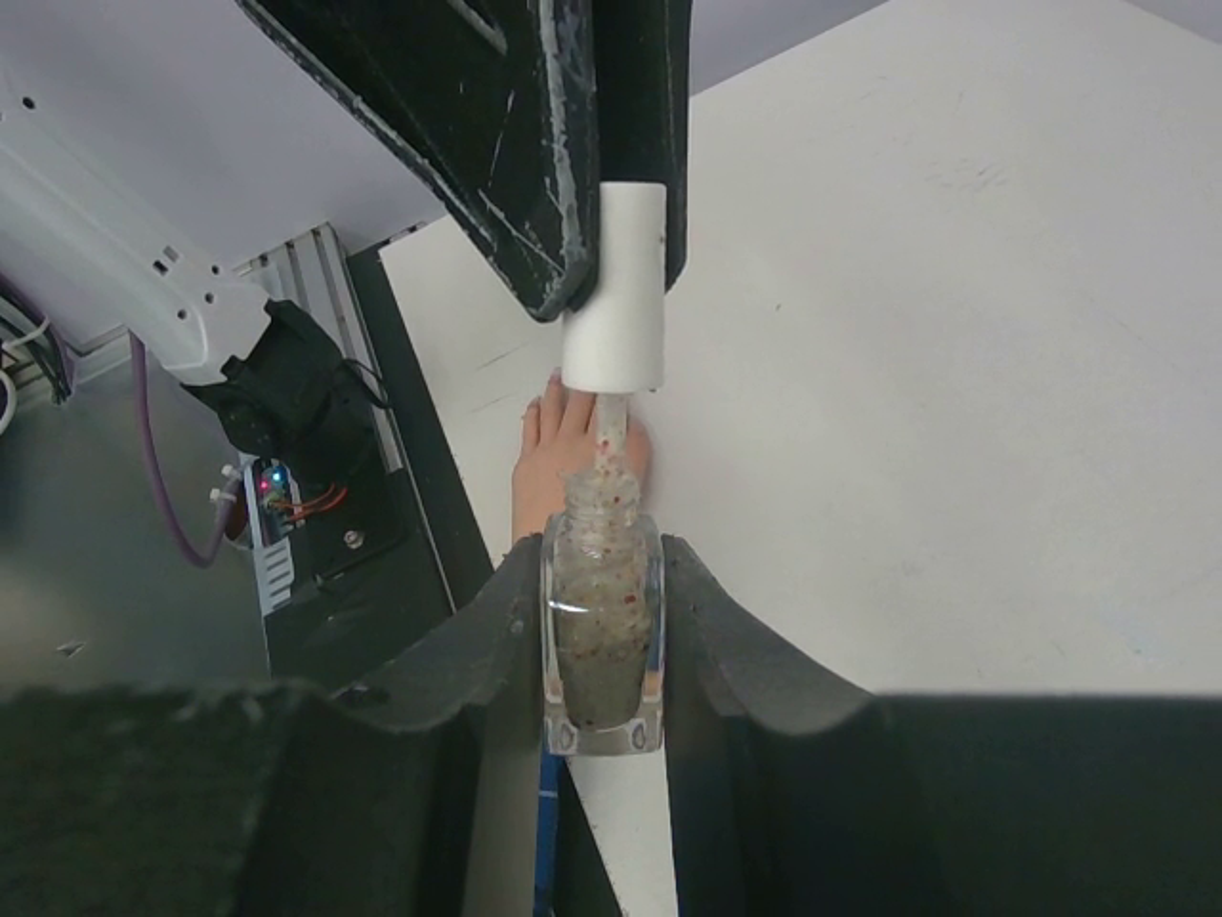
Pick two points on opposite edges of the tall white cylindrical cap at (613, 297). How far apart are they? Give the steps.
True size ≈ 2.9 cm
Edges: (612, 392), (615, 184)
Size in pixels = √((615 - 612)² + (392 - 184)²) = 208 px
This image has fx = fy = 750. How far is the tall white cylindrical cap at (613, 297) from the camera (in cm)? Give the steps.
Distance from the camera = focal length · true size / size in pixels = 750 · 2.9 / 208 = 10.5 cm
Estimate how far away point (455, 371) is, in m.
0.609
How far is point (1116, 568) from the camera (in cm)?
40.8
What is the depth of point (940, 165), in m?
0.603
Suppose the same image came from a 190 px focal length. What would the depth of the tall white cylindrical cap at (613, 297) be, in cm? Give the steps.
Distance from the camera = focal length · true size / size in pixels = 190 · 2.9 / 208 = 2.6 cm
